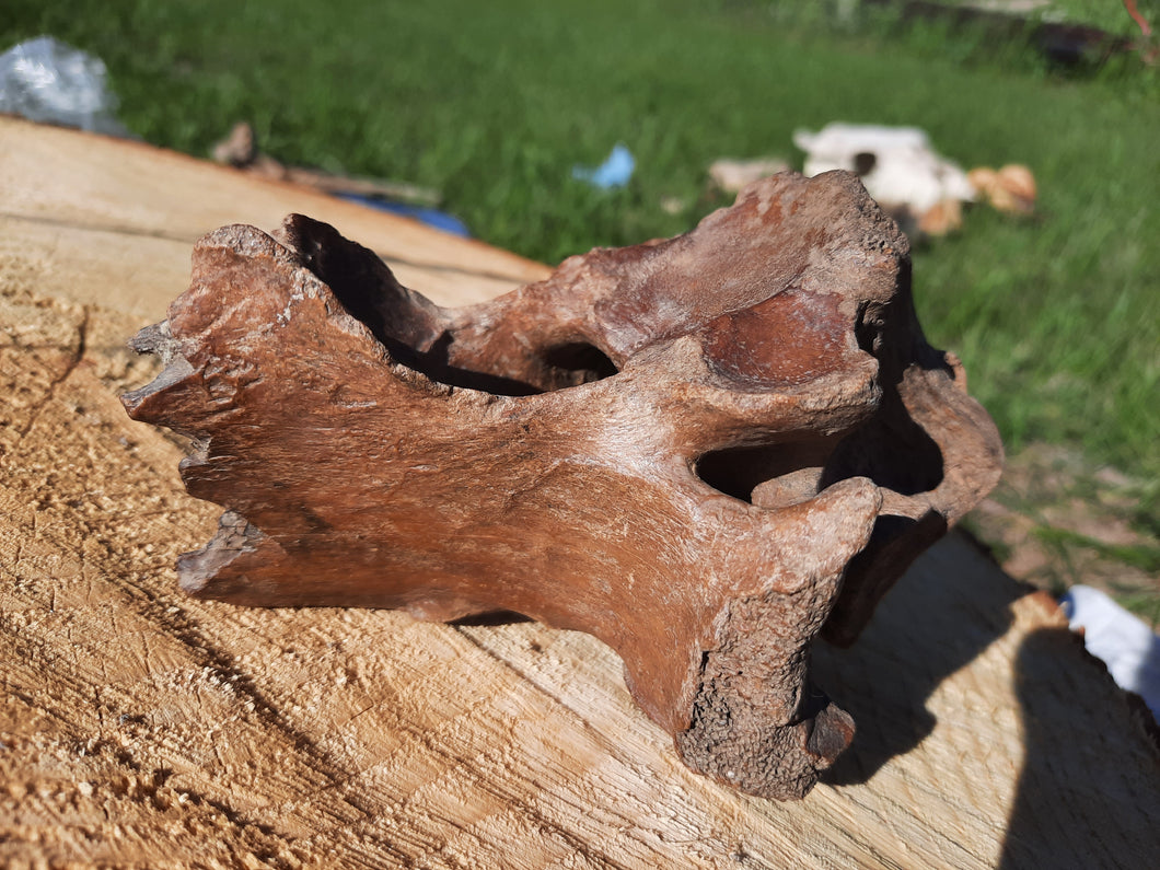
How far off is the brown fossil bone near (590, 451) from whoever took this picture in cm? 27.0 cm.
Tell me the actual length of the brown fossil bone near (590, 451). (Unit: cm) 16.5 cm.
